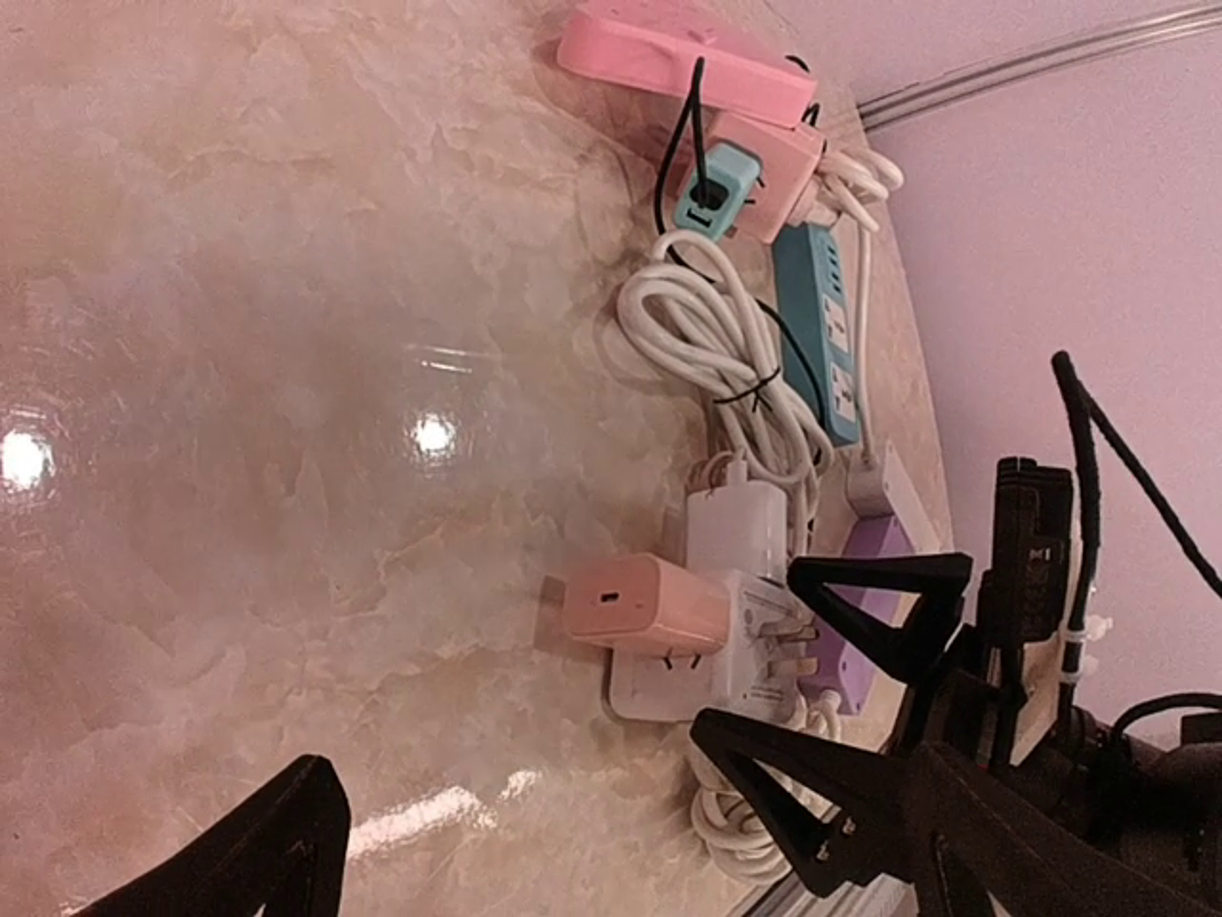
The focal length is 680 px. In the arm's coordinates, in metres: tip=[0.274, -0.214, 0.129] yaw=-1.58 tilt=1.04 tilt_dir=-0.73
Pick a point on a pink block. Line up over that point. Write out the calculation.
Pink block: pixel (634, 42)
Where the gripper would land: (307, 710)
Gap right in the image: about 0.090 m
Gap up in the image: about 0.275 m
Image right, in the arm's axes = (cos(yaw), sin(yaw)) = (cos(-1.58), sin(-1.58)) = (-0.009, -1.000)
Image up, in the arm's axes = (-sin(yaw), cos(yaw)) = (1.000, -0.009)
Move = gap right * image right + gap up * image up = 0.090 * (-0.009, -1.000) + 0.275 * (1.000, -0.009) = (0.274, -0.092) m
Goal = tip + move = (0.274, -0.214) + (0.274, -0.092) = (0.548, -0.306) m
Length of the move = sqrt(0.274^2 + (-0.092)^2) = 0.289 m
Lined up before the move (within 0.02 m)? 0.289 >= 0.02, so no
